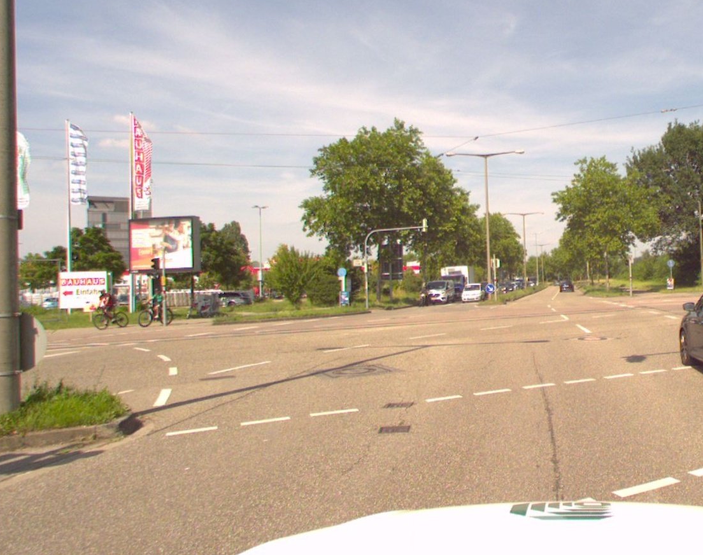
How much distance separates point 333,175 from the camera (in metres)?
46.7

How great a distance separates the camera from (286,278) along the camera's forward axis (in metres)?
55.1

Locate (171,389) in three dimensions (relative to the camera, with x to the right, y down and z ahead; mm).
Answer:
(-2398, 1588, 10263)

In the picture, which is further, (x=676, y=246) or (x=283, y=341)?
(x=676, y=246)

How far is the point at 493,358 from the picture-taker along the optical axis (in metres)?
11.3

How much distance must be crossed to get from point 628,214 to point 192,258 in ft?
112

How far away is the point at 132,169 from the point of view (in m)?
42.0

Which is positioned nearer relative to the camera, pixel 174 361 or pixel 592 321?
pixel 174 361

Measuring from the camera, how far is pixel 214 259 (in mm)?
54461

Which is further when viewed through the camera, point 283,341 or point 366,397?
point 283,341

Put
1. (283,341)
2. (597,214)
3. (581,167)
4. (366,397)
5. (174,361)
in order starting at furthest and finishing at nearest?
(581,167) → (597,214) → (283,341) → (174,361) → (366,397)

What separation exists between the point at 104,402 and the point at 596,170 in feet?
163

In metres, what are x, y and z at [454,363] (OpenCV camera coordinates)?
(1.79, 1.50, 10.83)

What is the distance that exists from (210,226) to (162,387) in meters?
45.7

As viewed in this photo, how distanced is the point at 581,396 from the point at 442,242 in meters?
58.9

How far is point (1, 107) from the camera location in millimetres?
7265

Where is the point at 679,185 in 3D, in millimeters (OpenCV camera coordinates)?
(31196, -8905, 53787)

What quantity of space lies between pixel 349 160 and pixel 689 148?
1300 inches

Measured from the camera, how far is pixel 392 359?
12.1 m

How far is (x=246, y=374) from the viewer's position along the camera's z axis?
37.2 feet

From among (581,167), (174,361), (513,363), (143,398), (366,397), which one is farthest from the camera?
(581,167)

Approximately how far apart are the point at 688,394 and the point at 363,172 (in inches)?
1543

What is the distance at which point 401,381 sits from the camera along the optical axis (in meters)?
9.37
